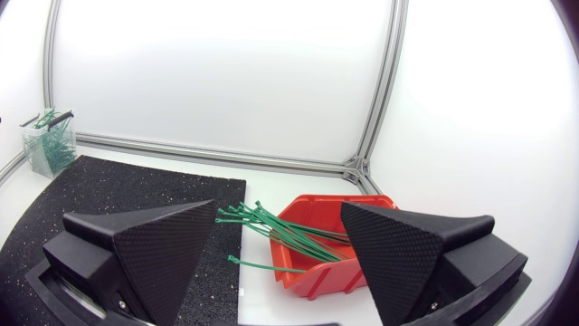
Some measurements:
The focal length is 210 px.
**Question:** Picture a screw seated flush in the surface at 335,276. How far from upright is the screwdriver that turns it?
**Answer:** 88 degrees

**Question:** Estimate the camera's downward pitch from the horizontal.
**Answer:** 28 degrees

